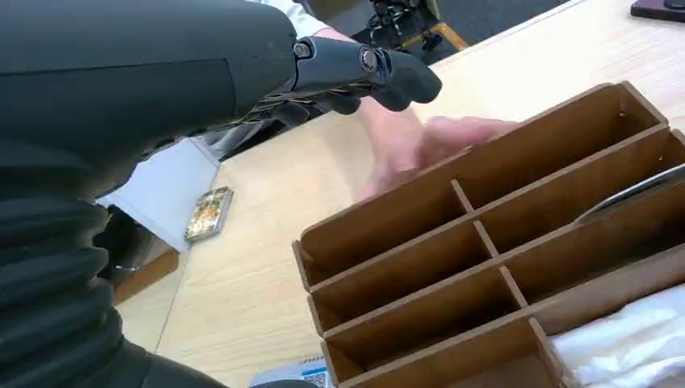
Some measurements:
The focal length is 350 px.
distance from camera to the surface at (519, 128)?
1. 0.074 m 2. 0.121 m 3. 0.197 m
3
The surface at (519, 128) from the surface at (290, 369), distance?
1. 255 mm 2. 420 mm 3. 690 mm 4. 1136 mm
1
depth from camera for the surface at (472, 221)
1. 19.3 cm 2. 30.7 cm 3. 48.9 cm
1
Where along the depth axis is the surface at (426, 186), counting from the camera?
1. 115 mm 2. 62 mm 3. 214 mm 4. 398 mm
3
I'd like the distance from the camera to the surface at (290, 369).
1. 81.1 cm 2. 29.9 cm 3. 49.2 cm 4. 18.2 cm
2
